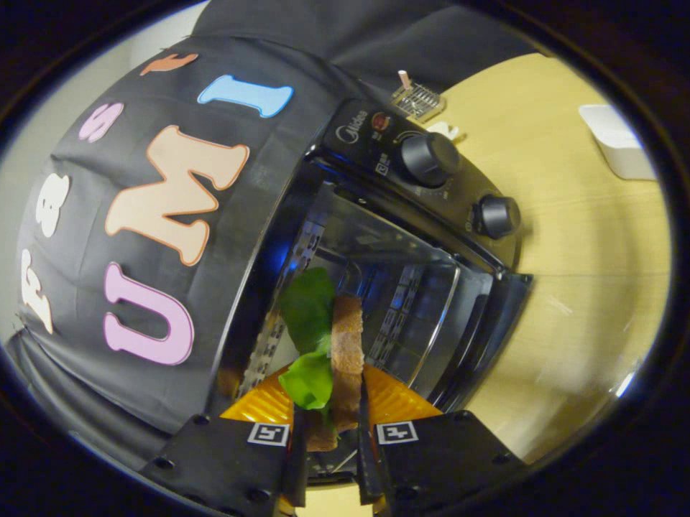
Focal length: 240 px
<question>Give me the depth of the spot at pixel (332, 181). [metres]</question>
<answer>0.104 metres</answer>
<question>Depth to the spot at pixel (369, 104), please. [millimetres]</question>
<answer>102 millimetres</answer>
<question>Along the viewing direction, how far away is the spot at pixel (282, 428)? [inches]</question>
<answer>2.3 inches</answer>
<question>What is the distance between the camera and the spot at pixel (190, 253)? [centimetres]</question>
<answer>49.1 centimetres</answer>
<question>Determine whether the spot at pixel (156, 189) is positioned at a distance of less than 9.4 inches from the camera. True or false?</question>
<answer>false</answer>
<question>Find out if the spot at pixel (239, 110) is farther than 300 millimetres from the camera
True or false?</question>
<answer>true</answer>
